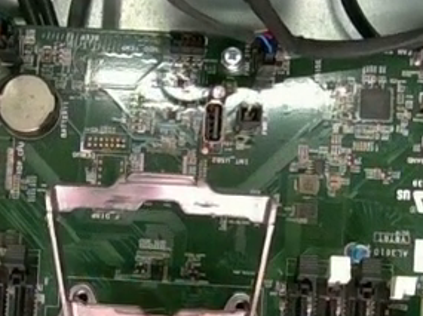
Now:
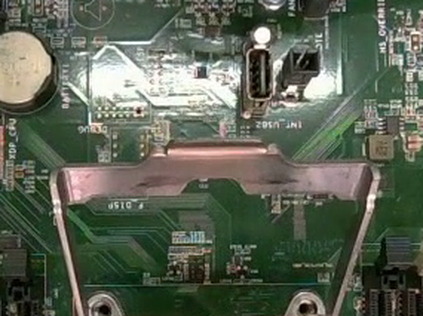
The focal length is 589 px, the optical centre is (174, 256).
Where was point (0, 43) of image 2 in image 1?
[16, 84]
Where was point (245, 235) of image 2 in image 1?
[197, 245]
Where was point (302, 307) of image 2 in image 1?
[238, 305]
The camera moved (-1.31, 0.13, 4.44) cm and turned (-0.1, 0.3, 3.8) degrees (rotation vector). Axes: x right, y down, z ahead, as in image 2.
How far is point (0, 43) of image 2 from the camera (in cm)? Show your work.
Same point in image 1: (16, 84)
Lens distortion: small
With the camera's turn undone = (16, 84) rotated by (0.1, -0.3, -3.8) degrees = (1, 94)
Shift in y = 94 - 43 = 51 px
Pixels from centre = 94 - 256 = -162 px
Depth = (focal length · move down - pixels from centre · move ahead) / shift = (589 · 0.13 - (-162) · 4.44) / 51 = (76.57 - (-719.28)) / 51 = 795.85 / 51 = 15.6 cm
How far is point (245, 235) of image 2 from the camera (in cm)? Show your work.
Same point in image 1: (197, 245)
Lens distortion: small
With the camera's turn undone = (197, 245) rotated by (0.1, -0.3, -3.8) degrees = (193, 243)
Shift in x = 193 - 245 = -52 px
Pixels from centre = 193 - 174 = 19 px
Depth = (focal length · move right - pixels from centre · move ahead) / shift = (589 · (-1.31) - 19 · 4.44) / (-52) = (-771.59 - 84.36) / (-52) = -855.95 / (-52) = 16.5 cm
